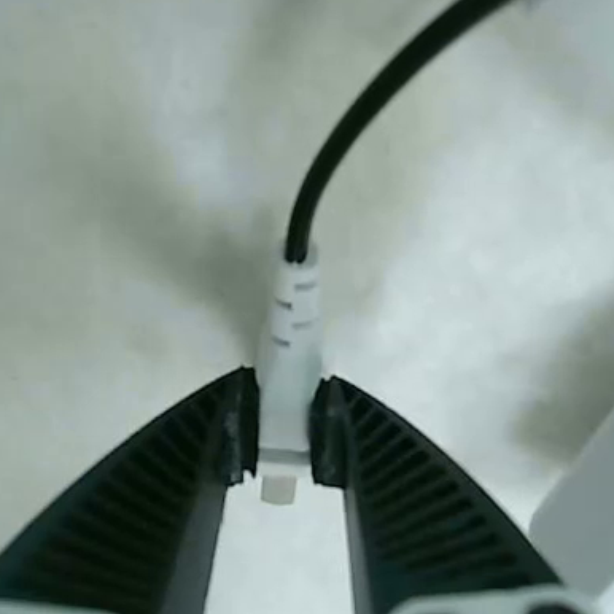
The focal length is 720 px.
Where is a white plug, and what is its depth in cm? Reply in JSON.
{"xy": [291, 341], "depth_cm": 11.5}
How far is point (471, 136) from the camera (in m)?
0.103
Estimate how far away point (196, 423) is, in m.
0.116
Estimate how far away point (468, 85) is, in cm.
9.8
